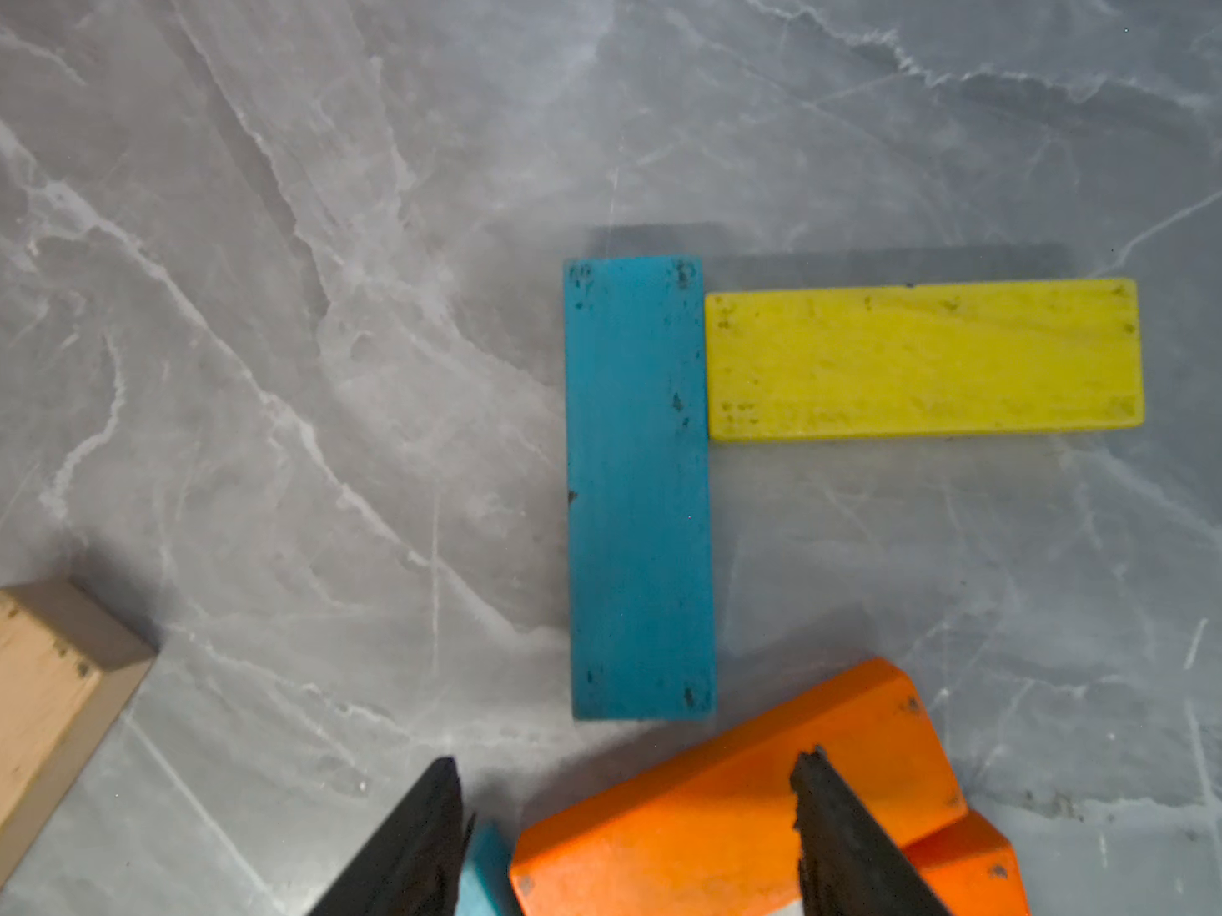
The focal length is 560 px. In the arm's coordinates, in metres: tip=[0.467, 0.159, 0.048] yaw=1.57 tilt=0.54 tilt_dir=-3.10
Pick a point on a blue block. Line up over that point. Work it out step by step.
Blue block: at (641, 490)
Spot straight below the gripper: (638, 717)
Gap right in the picture ≈ 0.001 m
Gap up in the picture ≈ 0.048 m
Picture right, in the arm's axes = (cos(yaw), sin(yaw)) = (cos(1.57), sin(1.57)) = (0.001, 1.000)
Picture up, in the arm's axes = (-sin(yaw), cos(yaw)) = (-1.000, 0.001)
Move = gap right × picture right + gap up × picture up = 0.001 × (0.001, 1.000) + 0.048 × (-1.000, 0.001) = (-0.048, 0.001) m
Goal = tip + move = (0.467, 0.159) + (-0.048, 0.001) = (0.419, 0.160) m
Distance to move = √((-0.048)² + 0.001²) = 0.048 m
Lined up to begin with (within 0.02 m)? 0.048 ≥ 0.02, so no
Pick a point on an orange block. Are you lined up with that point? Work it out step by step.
Orange block: at (712, 837)
Spot straight below the gripper: (638, 717)
Gap right in the picture ≈ 0.016 m
Gap up in the picture ≈ -0.019 m
Picture right, in the arm's axes = (cos(yaw), sin(yaw)) = (cos(1.57), sin(1.57)) = (0.001, 1.000)
Picture up, in the arm's axes = (-sin(yaw), cos(yaw)) = (-1.000, 0.001)
Move = gap right × picture right + gap up × picture up = 0.016 × (0.001, 1.000) + (-0.019) × (-1.000, 0.001) = (0.019, 0.016) m
Goal = tip + move = (0.467, 0.159) + (0.019, 0.016) = (0.486, 0.175) m
Distance to move = √(0.019² + 0.016²) = 0.025 m
Lined up (within 0.02 m)? 0.025 ≥ 0.02, so no
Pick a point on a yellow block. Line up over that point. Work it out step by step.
Yellow block: at (921, 357)
Spot straight below the gripper: (638, 717)
Gap right in the picture ≈ 0.059 m
Gap up in the picture ≈ 0.074 m
Picture right, in the arm's axes = (cos(yaw), sin(yaw)) = (cos(1.57), sin(1.57)) = (0.001, 1.000)
Picture up, in the arm's axes = (-sin(yaw), cos(yaw)) = (-1.000, 0.001)
Move = gap right × picture right + gap up × picture up = 0.059 × (0.001, 1.000) + 0.074 × (-1.000, 0.001) = (-0.074, 0.059) m
Goal = tip + move = (0.467, 0.159) + (-0.074, 0.059) = (0.393, 0.218) m
Distance to move = √((-0.074)² + 0.059²) = 0.095 m
Lined up to begin with (within 0.02 m)? 0.095 ≥ 0.02, so no
